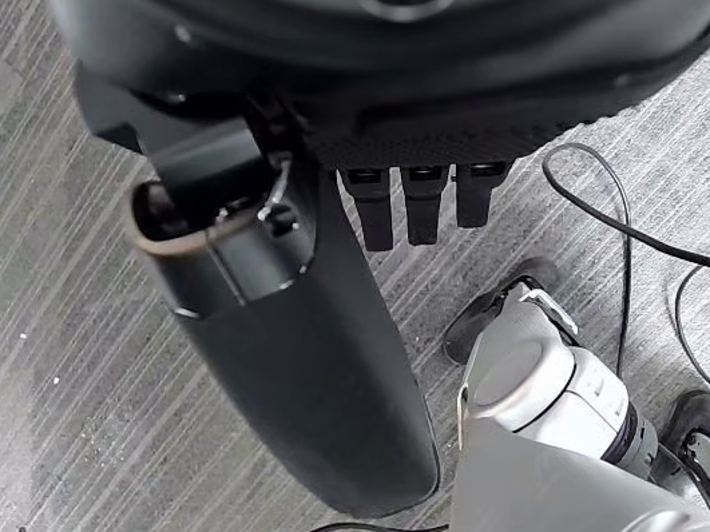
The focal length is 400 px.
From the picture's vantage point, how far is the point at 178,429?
712 mm

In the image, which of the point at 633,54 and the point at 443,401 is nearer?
the point at 633,54

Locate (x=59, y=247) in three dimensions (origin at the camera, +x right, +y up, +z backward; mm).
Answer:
(-518, 30, -748)

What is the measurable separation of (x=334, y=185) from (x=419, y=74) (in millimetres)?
31

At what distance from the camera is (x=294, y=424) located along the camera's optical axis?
7.5cm

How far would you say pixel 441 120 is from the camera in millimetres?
60

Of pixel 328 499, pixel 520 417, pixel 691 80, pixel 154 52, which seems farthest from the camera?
pixel 691 80

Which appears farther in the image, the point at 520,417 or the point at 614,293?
the point at 614,293

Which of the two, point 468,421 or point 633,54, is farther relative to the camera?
point 468,421

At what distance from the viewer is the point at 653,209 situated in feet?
1.732

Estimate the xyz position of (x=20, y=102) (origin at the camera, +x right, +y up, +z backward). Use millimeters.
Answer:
(-578, 283, -748)

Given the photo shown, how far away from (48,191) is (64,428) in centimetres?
43.2

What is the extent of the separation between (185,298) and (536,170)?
58.7 cm

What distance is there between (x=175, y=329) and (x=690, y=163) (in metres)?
0.808

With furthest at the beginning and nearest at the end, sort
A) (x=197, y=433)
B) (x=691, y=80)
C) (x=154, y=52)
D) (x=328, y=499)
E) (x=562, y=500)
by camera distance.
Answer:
1. (x=197, y=433)
2. (x=691, y=80)
3. (x=562, y=500)
4. (x=328, y=499)
5. (x=154, y=52)

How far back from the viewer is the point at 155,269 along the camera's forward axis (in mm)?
61

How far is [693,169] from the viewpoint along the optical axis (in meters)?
0.515

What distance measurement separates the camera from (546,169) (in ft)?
1.809

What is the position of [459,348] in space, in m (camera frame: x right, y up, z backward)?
(0.154, -0.121, -0.580)

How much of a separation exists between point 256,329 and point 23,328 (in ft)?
3.084

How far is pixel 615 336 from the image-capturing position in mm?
543

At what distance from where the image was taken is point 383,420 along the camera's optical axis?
8.0 centimetres
